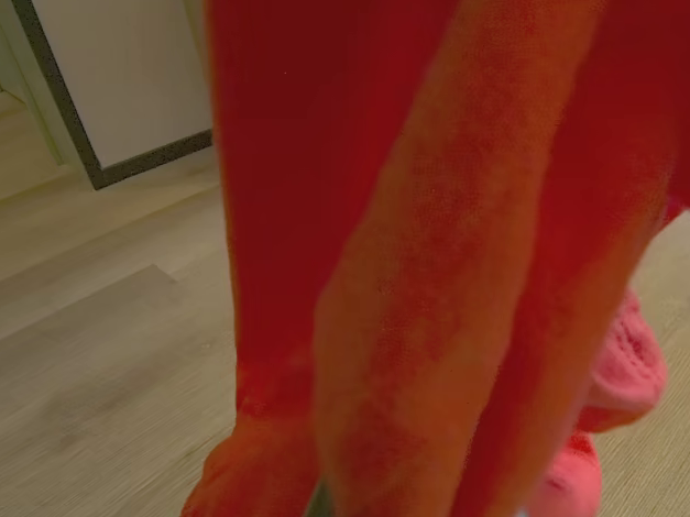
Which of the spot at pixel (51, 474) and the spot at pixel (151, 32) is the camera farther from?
spot at pixel (151, 32)
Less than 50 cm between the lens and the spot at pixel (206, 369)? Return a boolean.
False
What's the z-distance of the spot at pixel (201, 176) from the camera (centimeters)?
136.8
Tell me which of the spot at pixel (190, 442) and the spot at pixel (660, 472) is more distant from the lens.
spot at pixel (190, 442)
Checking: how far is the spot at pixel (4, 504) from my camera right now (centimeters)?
69.1
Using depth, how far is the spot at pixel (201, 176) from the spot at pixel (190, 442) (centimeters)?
78.7
